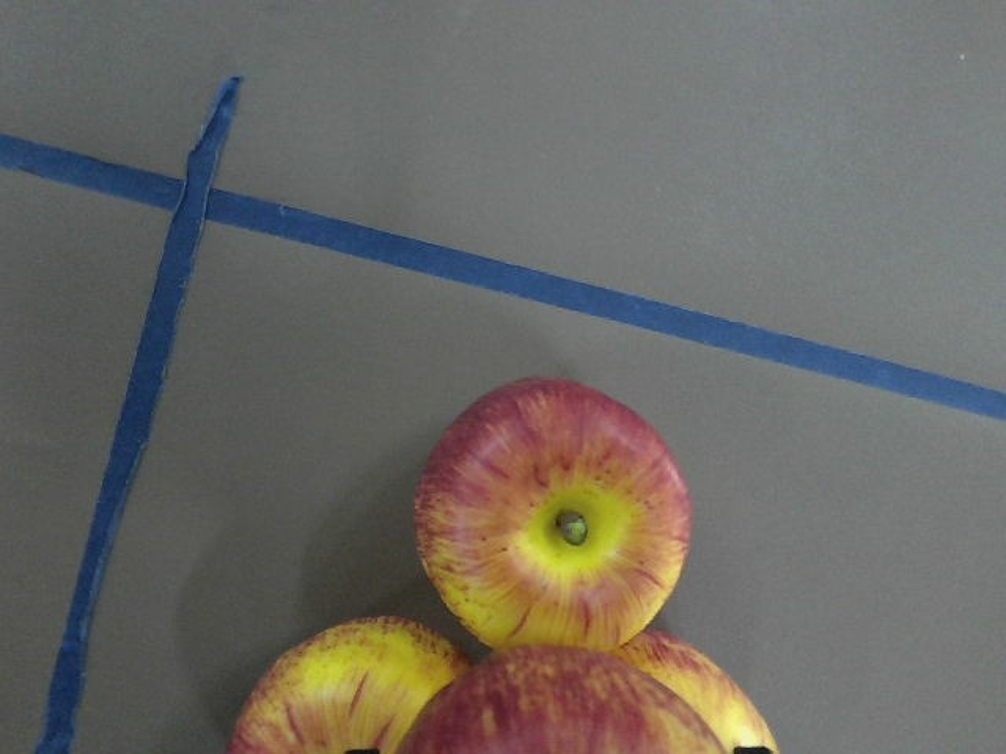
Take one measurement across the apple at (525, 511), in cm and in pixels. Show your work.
Actual size ≈ 7.0 cm
Opposite edges: (414, 510), (690, 514)
Size in pixels = √((690 − 414)² + (514 − 510)²) = 276 px
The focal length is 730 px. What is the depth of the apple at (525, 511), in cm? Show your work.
Depth = focal length × actual size ÷ size in pixels = 730 × 7.0 ÷ 276 = 18.5 cm
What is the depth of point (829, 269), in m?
0.247
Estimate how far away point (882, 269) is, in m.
0.250
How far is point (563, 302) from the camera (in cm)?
23.4
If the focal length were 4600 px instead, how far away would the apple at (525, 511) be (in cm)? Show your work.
Depth = focal length × actual size ÷ size in pixels = 4600 × 7.0 ÷ 276 = 116.7 cm
